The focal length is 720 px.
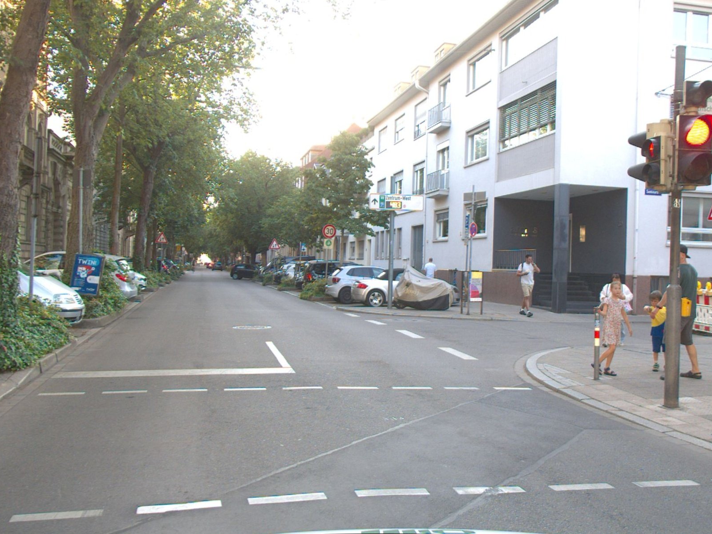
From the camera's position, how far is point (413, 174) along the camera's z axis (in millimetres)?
40037

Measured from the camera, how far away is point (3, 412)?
7282mm

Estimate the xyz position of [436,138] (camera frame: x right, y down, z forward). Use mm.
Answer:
(4058, -6138, 35882)

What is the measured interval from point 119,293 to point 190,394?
1059cm

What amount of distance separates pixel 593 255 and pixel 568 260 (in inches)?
121

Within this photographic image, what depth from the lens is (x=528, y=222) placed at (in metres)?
28.7

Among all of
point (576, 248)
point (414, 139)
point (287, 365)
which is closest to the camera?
point (287, 365)

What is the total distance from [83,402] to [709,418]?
21.8 ft

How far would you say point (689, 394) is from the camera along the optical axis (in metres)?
8.74

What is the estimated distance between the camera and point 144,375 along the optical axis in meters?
9.54

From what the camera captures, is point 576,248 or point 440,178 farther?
point 440,178

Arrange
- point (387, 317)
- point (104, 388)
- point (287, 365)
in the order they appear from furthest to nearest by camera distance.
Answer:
1. point (387, 317)
2. point (287, 365)
3. point (104, 388)

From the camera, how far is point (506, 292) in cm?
2721

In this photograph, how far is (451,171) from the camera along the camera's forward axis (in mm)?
33600

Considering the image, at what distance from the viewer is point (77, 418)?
6972 millimetres

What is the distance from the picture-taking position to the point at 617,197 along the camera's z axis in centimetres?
2403

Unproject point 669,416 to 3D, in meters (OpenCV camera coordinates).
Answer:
(3.37, 1.53, 7.62)

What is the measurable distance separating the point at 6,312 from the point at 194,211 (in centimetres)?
3950

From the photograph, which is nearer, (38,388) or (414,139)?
(38,388)

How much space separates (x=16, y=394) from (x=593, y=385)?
7.06 metres

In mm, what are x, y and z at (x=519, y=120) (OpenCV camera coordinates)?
(6143, -5266, 26830)

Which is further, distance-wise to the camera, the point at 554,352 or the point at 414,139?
the point at 414,139

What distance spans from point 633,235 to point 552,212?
17.9ft
